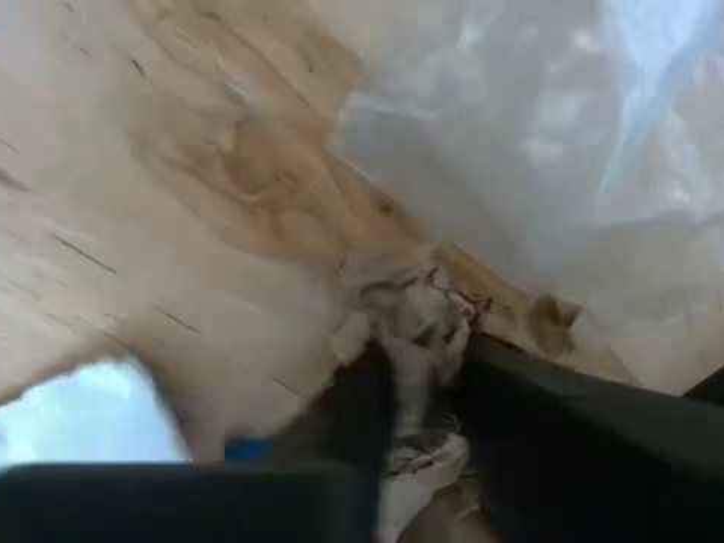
Operator: Give me the range from the camera to point <587, 124>.
A. 0.08 m B. 0.11 m C. 0.04 m D. 0.06 m
Robot: B
Operator: Give me the range from the camera to point <3, 433>.
A. 0.05 m B. 0.11 m C. 0.08 m
Robot: B
Operator: Give me the range from the camera to the brown scrap at pixel <414, 326>.
A. 0.16 m B. 0.11 m
Robot: B
Operator: Give me the range from the camera to point <104, 294>.
A. 0.22 m B. 0.06 m C. 0.40 m D. 0.12 m
Robot: D
Operator: Give me the range from the camera to point <272, 386>.
A. 0.14 m B. 0.07 m
Robot: A
Operator: Give me the range from the camera to point <38, 174>.
A. 0.46 m B. 0.28 m C. 0.17 m D. 0.10 m
Robot: D
Operator: I'd like the distance from the camera to point <145, 328>.
A. 0.04 m B. 0.20 m C. 0.12 m D. 0.07 m
Robot: C
